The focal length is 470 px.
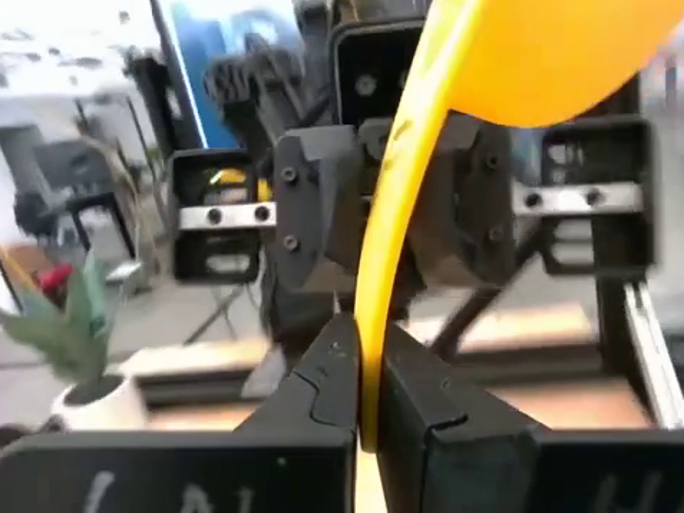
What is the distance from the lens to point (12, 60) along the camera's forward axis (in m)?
4.13

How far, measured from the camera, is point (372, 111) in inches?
8.28

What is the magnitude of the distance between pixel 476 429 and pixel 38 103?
5.39 meters

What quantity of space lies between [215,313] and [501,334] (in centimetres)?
300.0

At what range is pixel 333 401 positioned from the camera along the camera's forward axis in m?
0.07

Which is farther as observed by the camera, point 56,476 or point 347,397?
point 347,397

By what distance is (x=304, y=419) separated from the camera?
6.1 cm

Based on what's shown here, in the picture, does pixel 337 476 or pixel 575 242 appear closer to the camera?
pixel 337 476

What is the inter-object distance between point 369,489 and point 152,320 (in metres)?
3.45

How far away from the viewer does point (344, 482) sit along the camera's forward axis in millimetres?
38

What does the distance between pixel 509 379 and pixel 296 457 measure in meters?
0.55

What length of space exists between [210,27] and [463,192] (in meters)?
0.93

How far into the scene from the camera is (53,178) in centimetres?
414.2

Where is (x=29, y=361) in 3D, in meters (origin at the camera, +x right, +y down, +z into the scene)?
(-2.275, 0.766, 3.223)

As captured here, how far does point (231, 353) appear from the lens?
73.2 centimetres

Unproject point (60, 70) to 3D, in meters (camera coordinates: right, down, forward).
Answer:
(-2.698, -1.783, 4.294)

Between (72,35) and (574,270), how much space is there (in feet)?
17.32

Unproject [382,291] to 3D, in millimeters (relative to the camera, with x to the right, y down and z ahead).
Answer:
(7, 7, 88)

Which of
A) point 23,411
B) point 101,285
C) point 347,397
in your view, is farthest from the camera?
point 23,411

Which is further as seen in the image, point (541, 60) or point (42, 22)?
point (42, 22)

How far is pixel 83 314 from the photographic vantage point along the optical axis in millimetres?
550

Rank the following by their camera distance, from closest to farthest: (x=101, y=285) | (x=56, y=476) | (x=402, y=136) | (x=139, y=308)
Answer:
(x=56, y=476), (x=402, y=136), (x=101, y=285), (x=139, y=308)

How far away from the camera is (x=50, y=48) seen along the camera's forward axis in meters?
4.21
